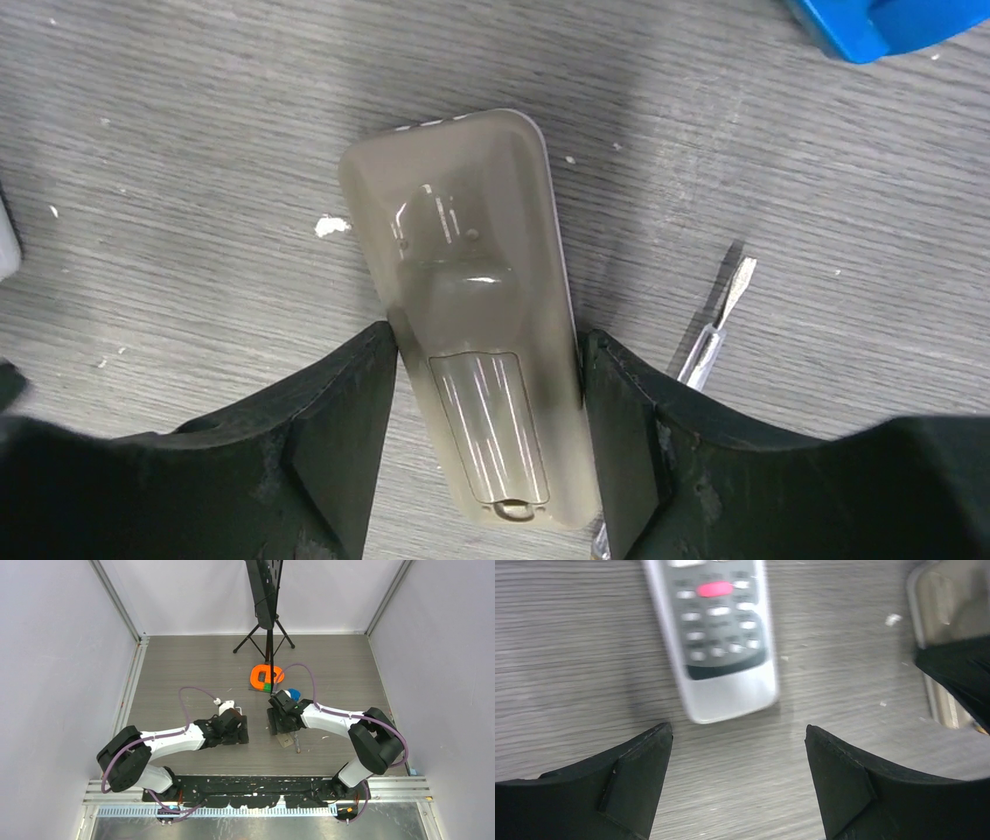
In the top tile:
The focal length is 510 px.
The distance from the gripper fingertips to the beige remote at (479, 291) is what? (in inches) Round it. 1 in
